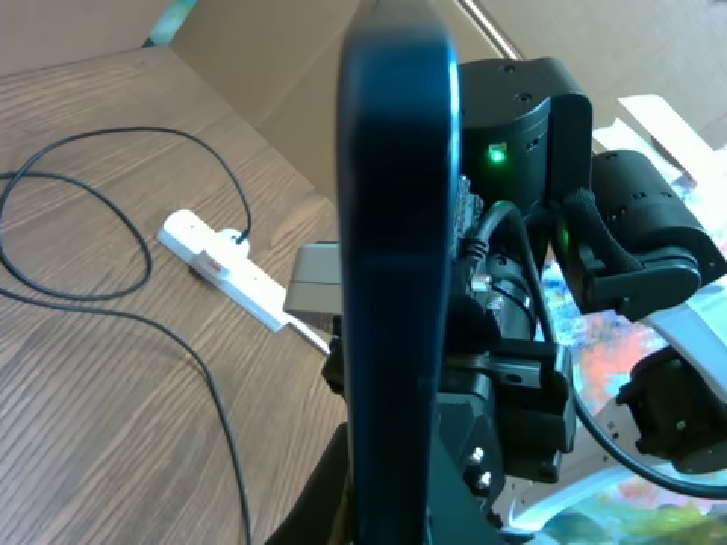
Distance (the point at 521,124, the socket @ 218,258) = 20.1 in.
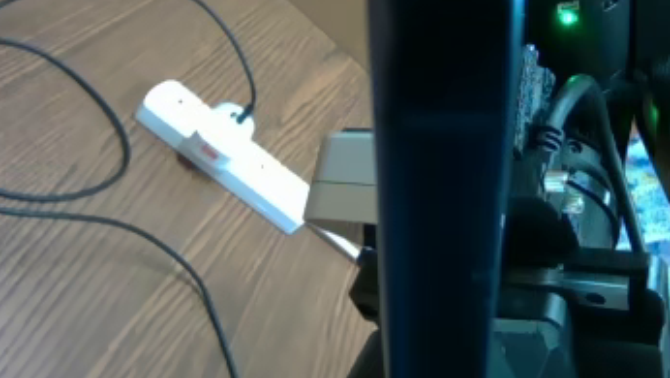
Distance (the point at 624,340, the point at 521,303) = 1.6 in.
